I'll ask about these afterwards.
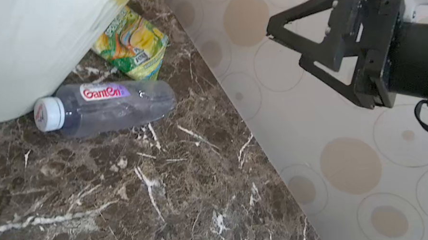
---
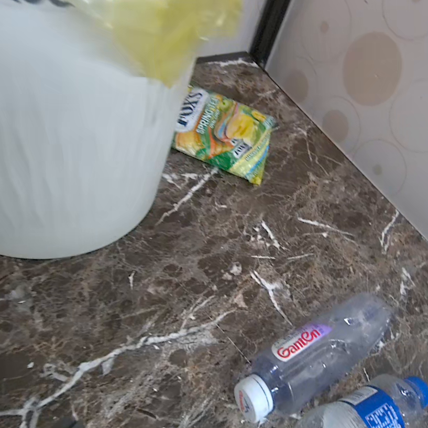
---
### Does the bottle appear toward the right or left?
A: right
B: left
A: right

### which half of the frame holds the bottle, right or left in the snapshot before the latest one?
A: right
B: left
B: left

